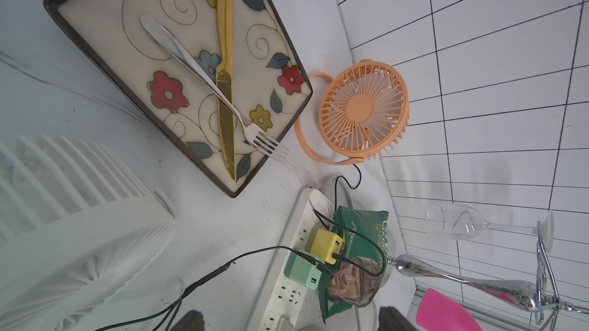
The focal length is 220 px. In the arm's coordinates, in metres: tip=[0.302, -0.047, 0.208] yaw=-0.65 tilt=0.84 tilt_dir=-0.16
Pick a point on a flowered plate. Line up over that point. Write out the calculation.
Flowered plate: at (175, 78)
Where the gripper would land: (148, 227)
Offset right in the image ≈ 0.027 m
Offset up in the image ≈ 0.140 m
Image right, in the arm's axes = (cos(yaw), sin(yaw)) = (cos(-0.65), sin(-0.65)) = (0.796, -0.605)
Image up, in the arm's axes = (-sin(yaw), cos(yaw)) = (0.605, 0.796)
Move = offset right × image right + offset up × image up = 0.027 × (0.796, -0.605) + 0.140 × (0.605, 0.796) = (0.106, 0.095) m
Target = tip + move = (0.302, -0.047) + (0.106, 0.095) = (0.408, 0.048) m
Length of the move = √(0.106² + 0.095²) = 0.142 m
Lined up before moving (within 0.02 m)? 0.142 ≥ 0.02, so no
